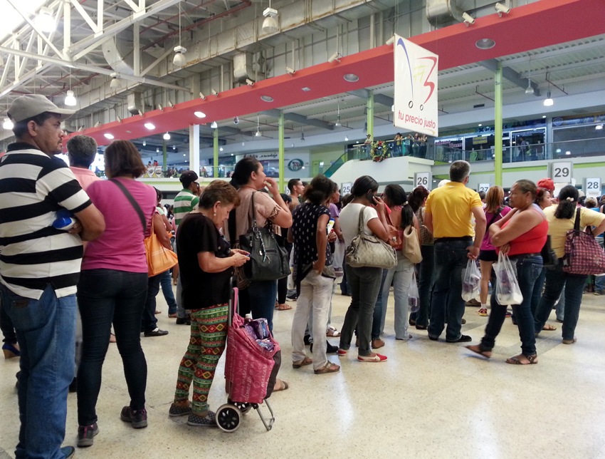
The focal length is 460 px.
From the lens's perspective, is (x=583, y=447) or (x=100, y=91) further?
(x=100, y=91)

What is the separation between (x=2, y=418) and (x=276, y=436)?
1543 mm

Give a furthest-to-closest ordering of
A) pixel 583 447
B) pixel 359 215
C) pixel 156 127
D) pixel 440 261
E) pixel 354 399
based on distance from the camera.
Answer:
pixel 156 127, pixel 440 261, pixel 359 215, pixel 354 399, pixel 583 447

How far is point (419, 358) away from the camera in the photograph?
3.67 metres

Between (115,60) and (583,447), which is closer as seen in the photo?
(583,447)

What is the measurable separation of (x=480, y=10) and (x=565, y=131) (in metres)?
8.16

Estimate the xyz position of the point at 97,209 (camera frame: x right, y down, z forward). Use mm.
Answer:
(-880, -84, 1969)

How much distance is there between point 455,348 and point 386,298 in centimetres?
72

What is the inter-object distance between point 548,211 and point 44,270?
4316 millimetres

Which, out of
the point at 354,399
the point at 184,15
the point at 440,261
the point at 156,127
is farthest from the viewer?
the point at 156,127

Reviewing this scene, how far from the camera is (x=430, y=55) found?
6340 millimetres

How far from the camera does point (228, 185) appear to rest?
2.46m

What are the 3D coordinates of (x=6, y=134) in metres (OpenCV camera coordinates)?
(-14.21, -4.57, 22.00)

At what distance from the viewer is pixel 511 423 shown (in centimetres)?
252

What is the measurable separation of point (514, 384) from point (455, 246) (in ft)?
4.13

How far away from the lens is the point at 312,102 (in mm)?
19016

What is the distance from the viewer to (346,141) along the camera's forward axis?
24.9 m

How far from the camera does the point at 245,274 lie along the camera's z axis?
280 centimetres

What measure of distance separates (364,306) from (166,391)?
4.93 feet

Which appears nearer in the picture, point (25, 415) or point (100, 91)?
point (25, 415)

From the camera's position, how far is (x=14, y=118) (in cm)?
188

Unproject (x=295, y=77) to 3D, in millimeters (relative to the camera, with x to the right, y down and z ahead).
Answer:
(-191, -3892, 11727)

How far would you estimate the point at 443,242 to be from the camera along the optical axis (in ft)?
13.3
